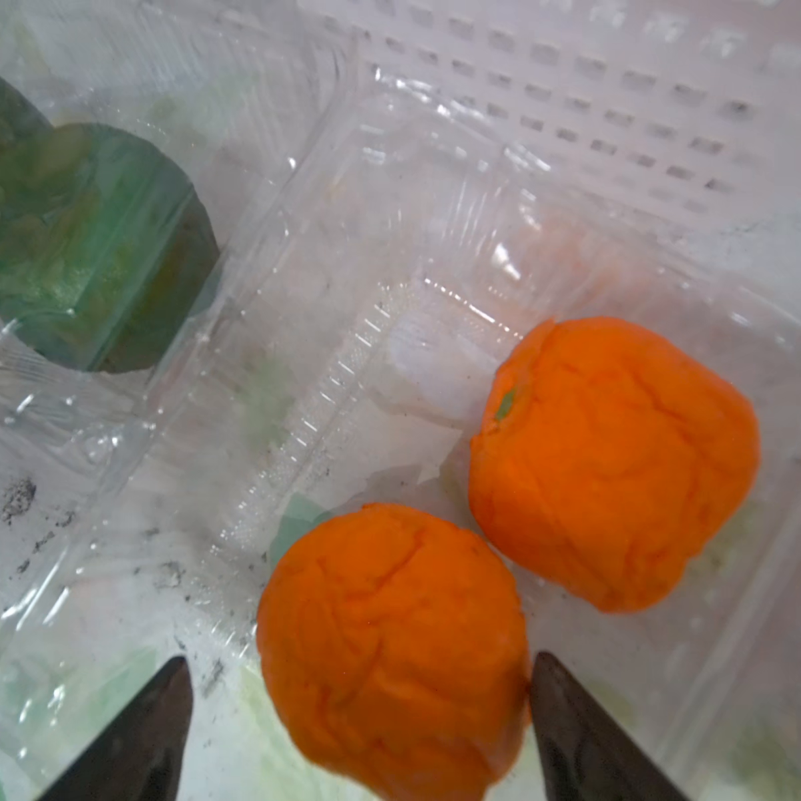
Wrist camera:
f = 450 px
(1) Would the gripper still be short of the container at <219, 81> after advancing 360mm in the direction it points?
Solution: no
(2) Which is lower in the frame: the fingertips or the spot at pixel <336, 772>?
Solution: the spot at pixel <336, 772>
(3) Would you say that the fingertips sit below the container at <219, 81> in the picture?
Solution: yes
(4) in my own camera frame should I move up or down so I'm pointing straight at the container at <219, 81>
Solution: up
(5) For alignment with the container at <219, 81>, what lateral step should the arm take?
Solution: left: 61mm
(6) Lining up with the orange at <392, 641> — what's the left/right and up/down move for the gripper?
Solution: right: 7mm and up: 4mm
